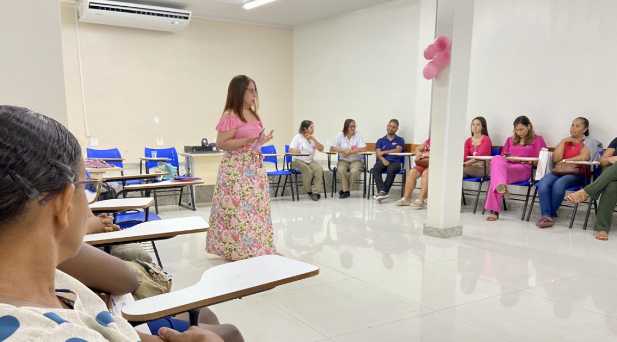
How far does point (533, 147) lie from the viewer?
539 cm

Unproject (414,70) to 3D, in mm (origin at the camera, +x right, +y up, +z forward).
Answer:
(1652, 1576, 6934)

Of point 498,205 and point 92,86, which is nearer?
point 498,205

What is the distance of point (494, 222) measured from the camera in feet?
16.7

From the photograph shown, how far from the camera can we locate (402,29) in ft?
23.3

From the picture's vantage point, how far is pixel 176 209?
5.80 m

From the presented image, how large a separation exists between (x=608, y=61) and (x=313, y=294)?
4.33 m

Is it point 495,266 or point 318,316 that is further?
point 495,266

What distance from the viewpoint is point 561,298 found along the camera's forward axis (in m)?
2.73

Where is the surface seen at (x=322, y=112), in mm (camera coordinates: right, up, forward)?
(269, 1145, 8742)

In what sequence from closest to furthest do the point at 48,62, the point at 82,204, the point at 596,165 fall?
1. the point at 82,204
2. the point at 48,62
3. the point at 596,165

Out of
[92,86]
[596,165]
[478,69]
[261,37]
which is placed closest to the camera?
[596,165]

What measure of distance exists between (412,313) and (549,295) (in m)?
0.98

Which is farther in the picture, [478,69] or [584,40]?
[478,69]

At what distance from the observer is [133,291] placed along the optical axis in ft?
4.63

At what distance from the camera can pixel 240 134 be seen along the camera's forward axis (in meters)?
3.34

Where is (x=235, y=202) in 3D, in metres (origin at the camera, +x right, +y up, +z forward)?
(-0.55, -0.24, 3.30)

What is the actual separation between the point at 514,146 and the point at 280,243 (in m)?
3.30

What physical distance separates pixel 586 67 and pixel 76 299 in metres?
5.71

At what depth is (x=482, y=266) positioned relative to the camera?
3.38m

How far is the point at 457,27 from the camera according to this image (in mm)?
4070

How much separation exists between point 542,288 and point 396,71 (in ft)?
16.2

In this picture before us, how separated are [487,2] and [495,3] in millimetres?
127
